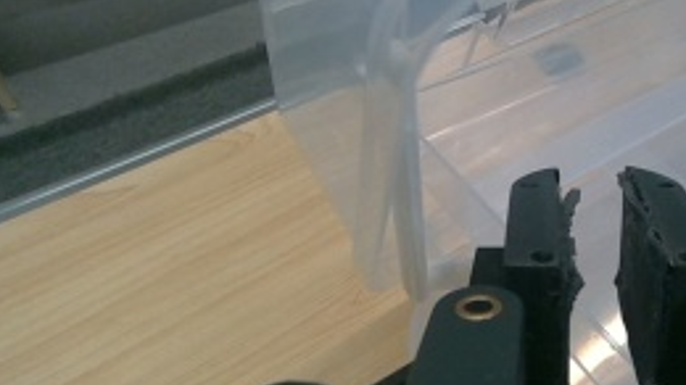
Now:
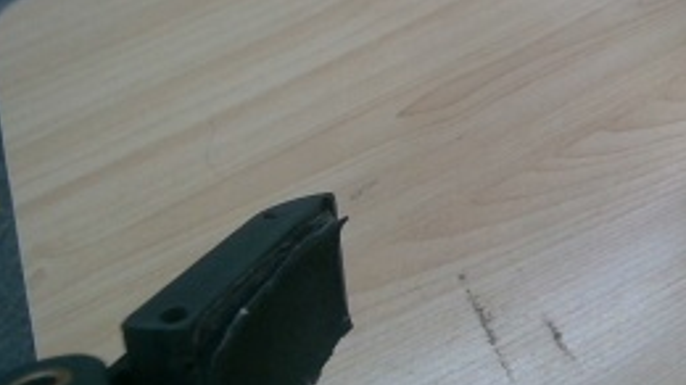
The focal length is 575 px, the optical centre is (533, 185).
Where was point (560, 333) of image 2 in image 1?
out of view
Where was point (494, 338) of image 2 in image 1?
out of view
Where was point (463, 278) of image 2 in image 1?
out of view
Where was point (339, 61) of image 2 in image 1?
[75, 382]
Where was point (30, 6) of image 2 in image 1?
out of view
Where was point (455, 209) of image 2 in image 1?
out of view
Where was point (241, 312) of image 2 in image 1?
on the gripper
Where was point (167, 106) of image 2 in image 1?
out of view
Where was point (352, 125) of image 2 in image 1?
out of view
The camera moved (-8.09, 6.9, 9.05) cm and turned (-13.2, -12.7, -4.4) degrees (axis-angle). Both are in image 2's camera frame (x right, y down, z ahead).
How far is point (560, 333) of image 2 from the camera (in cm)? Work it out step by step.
Same point in image 1: out of view, so can't triangulate
Depth by eye ≈ 20.6 cm
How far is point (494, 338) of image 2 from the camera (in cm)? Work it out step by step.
Same point in image 1: out of view, so can't triangulate
Depth by eye ≈ 20.6 cm
